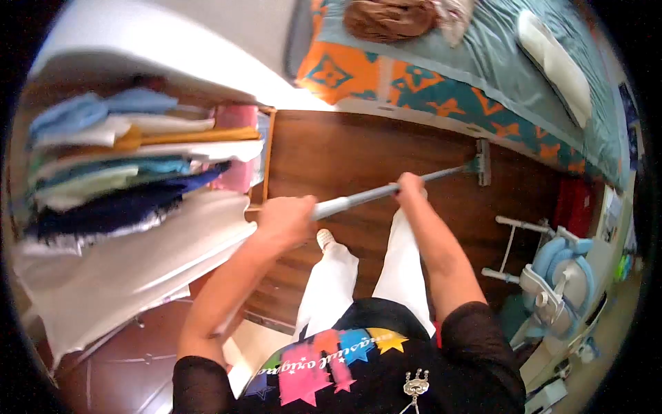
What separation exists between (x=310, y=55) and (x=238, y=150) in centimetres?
51.1

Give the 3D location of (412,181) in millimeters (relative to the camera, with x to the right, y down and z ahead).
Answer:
(209, -63, 481)

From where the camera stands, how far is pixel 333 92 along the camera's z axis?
27.80 inches

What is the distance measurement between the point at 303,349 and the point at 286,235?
0.559 feet

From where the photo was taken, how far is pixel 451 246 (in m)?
0.314

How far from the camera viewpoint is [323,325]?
617 millimetres

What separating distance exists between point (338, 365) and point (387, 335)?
2.95 inches

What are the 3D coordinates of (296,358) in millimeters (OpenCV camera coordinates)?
(-38, 198, 225)

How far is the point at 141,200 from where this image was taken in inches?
15.77

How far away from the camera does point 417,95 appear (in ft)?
2.085

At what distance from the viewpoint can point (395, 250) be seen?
2.522 feet

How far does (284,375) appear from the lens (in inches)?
7.59

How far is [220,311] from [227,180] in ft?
3.227

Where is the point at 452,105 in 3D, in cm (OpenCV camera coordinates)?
(46.7, -37.7, 61.9)

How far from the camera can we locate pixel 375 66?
0.558 m

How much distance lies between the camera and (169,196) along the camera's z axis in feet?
1.699
